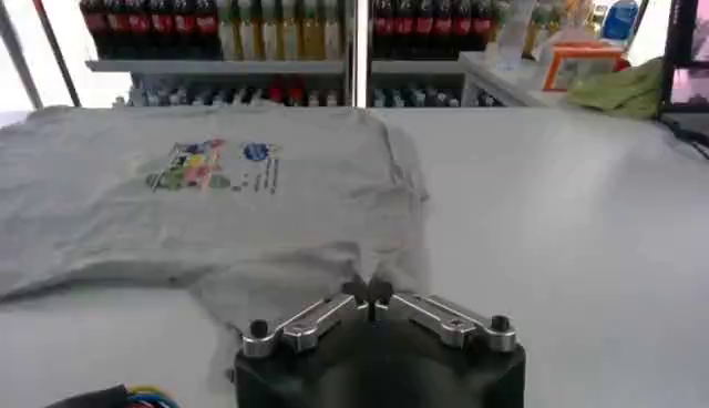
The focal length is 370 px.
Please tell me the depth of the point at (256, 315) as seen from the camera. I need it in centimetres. About 26.5 centimetres.
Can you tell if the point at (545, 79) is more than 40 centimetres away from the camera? Yes.
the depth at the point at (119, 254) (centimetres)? It's 31.4 centimetres away.
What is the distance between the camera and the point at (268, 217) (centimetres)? Its depth is about 36.9 centimetres.
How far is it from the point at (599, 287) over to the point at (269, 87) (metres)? Around 1.392 metres, point to point.
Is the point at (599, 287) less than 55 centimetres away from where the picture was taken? Yes.
